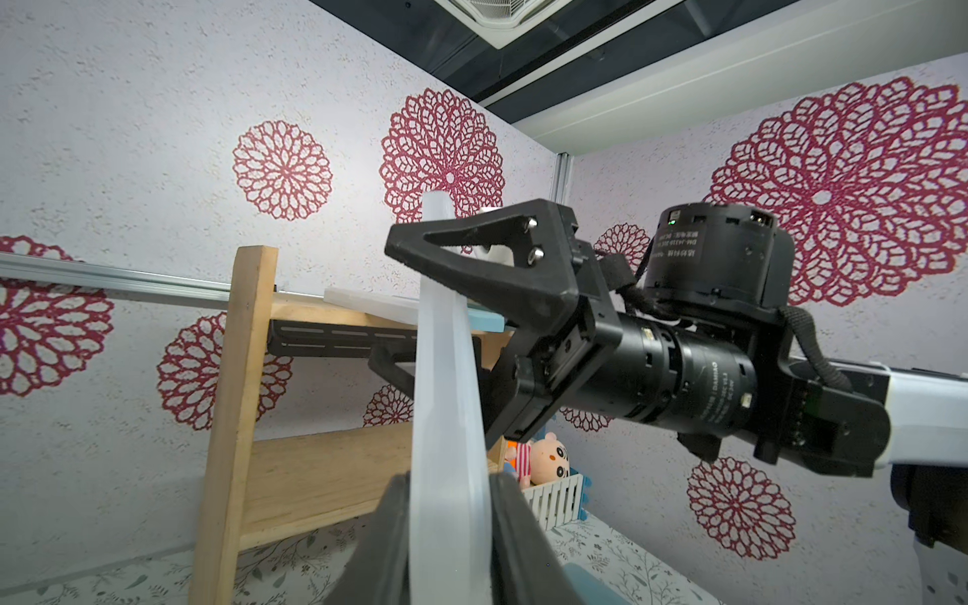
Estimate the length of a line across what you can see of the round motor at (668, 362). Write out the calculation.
Actual size ≈ 4.8 cm
Edge pixels: (654, 424), (677, 328)
Size in the image = sqrt((677 - 654)^2 + (424 - 328)^2) = 99 px
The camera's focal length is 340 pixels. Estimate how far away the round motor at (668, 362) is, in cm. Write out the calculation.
Distance from the camera = focal length * actual size / size in the image = 340 * 4.8 / 99 = 16.5 cm
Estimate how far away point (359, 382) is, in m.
0.770
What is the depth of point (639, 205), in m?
0.897
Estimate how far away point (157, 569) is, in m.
0.506
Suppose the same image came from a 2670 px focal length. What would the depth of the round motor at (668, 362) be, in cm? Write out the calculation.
Distance from the camera = focal length * actual size / size in the image = 2670 * 4.8 / 99 = 129.5 cm
